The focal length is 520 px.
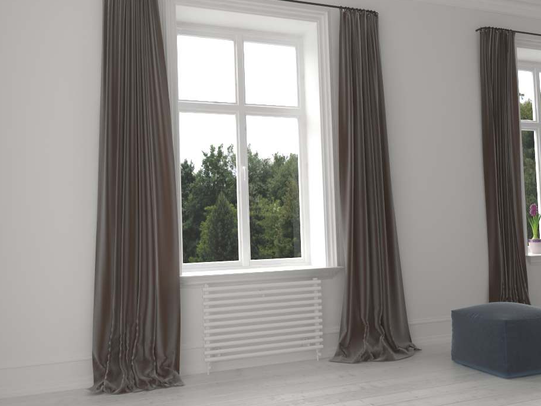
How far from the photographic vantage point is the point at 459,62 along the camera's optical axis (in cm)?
457

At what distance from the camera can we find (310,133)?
429 centimetres

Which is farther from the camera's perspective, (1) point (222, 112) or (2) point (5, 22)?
(1) point (222, 112)

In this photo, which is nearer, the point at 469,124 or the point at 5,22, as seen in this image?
the point at 5,22

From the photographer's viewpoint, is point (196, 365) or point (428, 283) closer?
point (196, 365)

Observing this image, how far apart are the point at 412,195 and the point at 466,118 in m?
0.90

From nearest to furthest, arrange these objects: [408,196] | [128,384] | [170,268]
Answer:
[128,384] < [170,268] < [408,196]

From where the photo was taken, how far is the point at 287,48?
4.42m

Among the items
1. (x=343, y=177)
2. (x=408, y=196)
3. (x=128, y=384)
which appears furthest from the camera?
(x=408, y=196)

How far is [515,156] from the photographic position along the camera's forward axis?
460cm

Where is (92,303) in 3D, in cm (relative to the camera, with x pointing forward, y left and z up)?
(343, 116, -65)

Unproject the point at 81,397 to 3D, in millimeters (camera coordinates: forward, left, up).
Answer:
(3154, 1138, -1169)

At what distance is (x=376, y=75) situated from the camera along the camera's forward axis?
13.6 feet

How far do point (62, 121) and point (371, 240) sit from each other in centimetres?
236

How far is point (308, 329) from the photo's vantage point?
3805mm

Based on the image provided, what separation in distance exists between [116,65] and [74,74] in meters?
0.29

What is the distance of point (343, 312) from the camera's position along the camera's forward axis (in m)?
3.94

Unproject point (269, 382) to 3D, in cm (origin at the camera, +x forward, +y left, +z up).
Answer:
(333, 1, -114)

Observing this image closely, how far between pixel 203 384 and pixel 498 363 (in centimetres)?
186

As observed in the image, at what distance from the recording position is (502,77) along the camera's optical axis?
4605 millimetres

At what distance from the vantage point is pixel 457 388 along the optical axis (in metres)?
3.05

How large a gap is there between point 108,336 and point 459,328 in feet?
7.62

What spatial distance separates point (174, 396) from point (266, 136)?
214 centimetres
